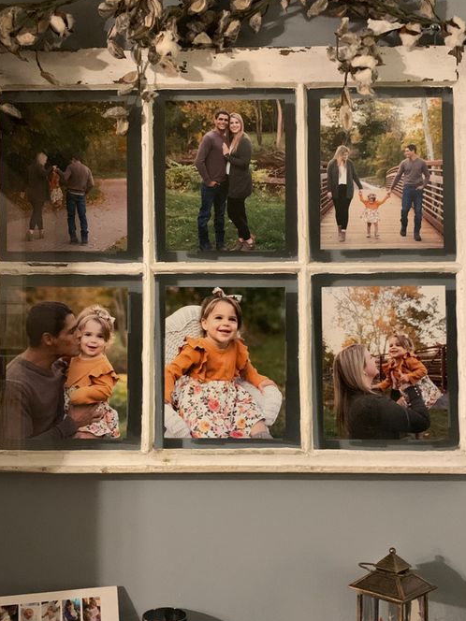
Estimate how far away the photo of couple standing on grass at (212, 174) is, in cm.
145.2
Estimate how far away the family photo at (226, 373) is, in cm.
144.5
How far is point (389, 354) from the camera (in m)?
1.436
